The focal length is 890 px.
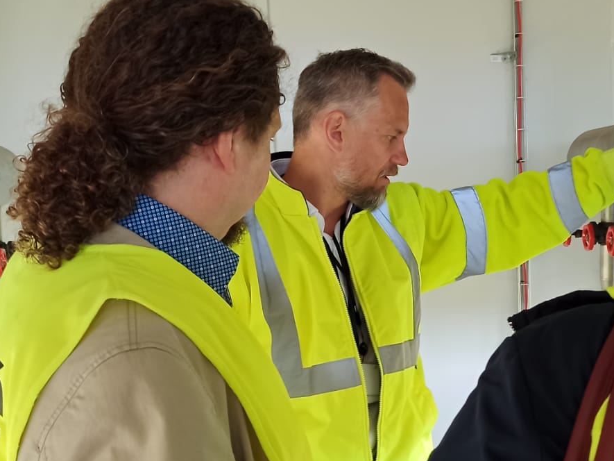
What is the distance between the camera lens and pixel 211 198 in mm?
993

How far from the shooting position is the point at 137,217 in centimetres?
95

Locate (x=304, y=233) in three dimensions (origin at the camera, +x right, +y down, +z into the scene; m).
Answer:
(0.00, 0.01, 1.68)

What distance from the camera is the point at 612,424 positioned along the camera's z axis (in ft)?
1.82

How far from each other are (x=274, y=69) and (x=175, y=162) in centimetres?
15

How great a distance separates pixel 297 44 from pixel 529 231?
4.00ft

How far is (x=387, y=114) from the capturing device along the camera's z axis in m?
1.80

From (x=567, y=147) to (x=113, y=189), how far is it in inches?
86.7

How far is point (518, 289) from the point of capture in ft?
9.51

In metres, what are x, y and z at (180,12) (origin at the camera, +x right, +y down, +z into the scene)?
(-0.12, -0.22, 0.96)

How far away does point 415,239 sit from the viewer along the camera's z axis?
188 cm

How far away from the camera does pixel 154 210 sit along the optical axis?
0.96 meters

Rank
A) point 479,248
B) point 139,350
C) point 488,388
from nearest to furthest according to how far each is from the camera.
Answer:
1. point 488,388
2. point 139,350
3. point 479,248

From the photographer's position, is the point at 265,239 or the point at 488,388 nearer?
the point at 488,388

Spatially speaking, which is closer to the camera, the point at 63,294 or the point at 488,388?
the point at 488,388

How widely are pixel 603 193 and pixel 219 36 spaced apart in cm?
111

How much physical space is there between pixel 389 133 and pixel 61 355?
1097mm

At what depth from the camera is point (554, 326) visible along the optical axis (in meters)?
0.61

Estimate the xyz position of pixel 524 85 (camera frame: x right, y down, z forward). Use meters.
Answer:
(0.71, -0.47, 2.84)

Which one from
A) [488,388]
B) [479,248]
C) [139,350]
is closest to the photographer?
[488,388]

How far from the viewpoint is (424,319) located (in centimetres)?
291

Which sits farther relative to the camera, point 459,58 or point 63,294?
point 459,58

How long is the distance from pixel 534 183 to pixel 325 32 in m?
1.15
